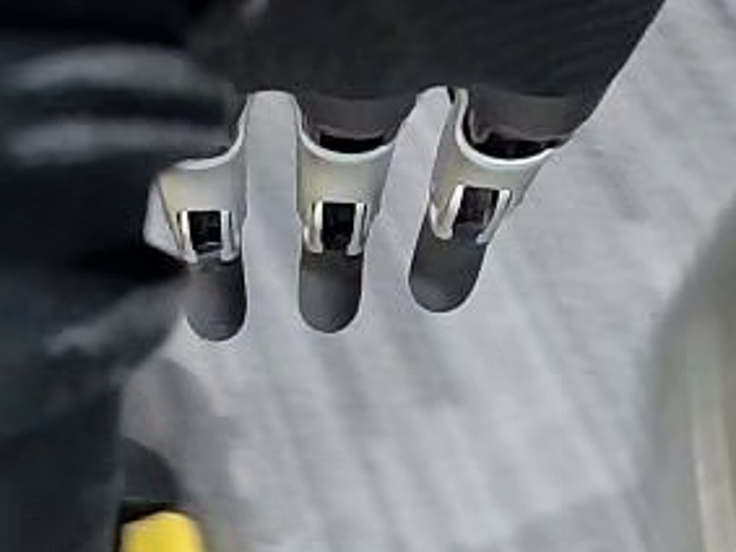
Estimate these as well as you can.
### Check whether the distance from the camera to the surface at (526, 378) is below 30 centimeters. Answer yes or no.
no

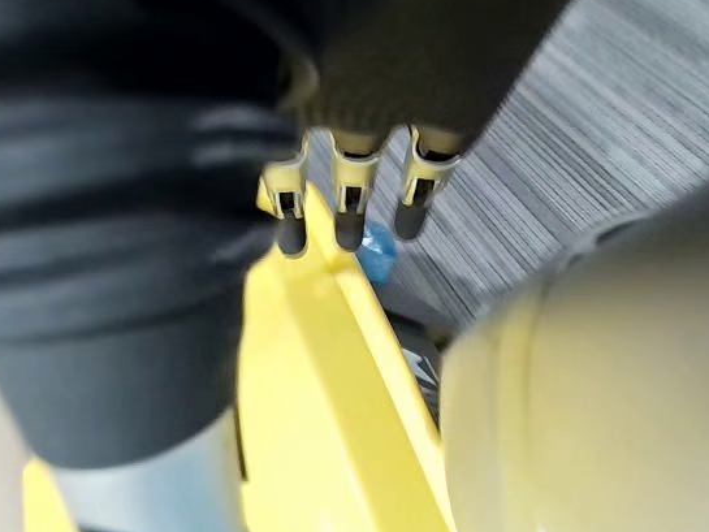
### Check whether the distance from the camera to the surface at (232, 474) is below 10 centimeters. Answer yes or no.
yes

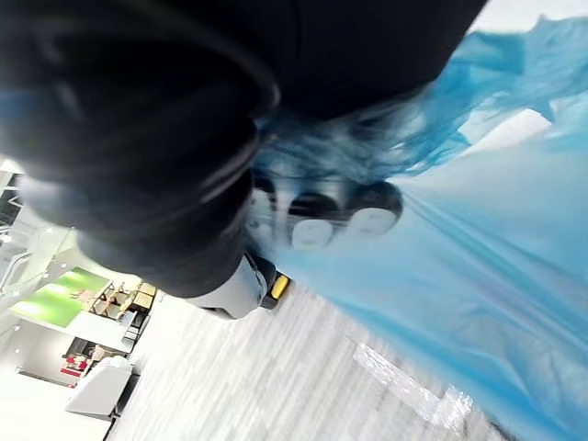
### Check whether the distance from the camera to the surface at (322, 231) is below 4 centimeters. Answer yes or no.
no

